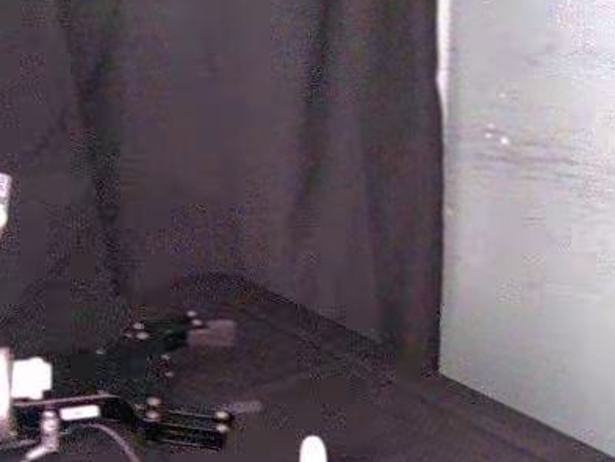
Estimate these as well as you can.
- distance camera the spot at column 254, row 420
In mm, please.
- about 547 mm
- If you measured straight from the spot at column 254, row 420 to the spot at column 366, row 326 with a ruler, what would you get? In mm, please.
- about 484 mm
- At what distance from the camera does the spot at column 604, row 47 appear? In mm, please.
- about 739 mm
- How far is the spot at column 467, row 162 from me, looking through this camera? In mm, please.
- about 922 mm
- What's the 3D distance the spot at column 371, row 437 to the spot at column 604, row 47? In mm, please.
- about 527 mm
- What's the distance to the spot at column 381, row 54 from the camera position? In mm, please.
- about 889 mm
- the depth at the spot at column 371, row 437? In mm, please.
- about 515 mm
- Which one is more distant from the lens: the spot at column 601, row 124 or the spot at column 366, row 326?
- the spot at column 366, row 326
